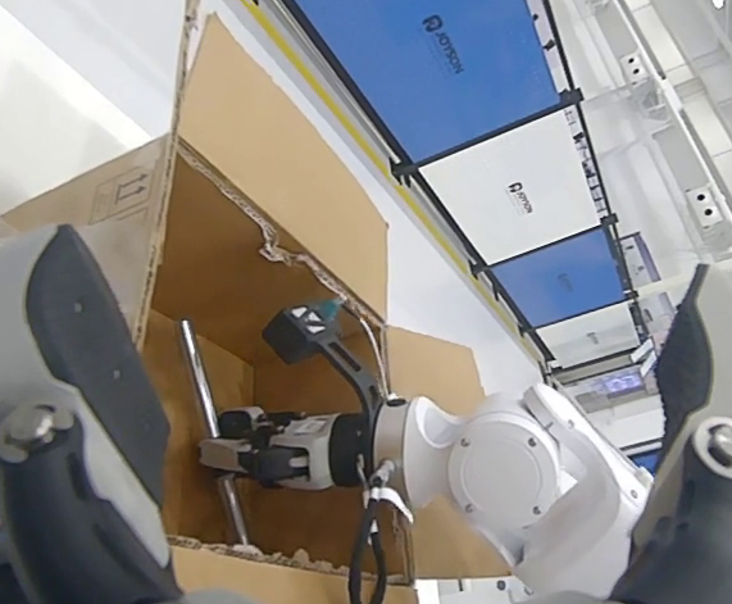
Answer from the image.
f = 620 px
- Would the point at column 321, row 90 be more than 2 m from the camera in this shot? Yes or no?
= yes
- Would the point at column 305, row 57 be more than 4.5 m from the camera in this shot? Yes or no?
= no
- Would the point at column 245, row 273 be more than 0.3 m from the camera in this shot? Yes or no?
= yes
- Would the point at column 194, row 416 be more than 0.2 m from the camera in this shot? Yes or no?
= yes
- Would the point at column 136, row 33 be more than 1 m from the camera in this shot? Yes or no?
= yes
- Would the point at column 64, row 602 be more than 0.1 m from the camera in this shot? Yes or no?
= no
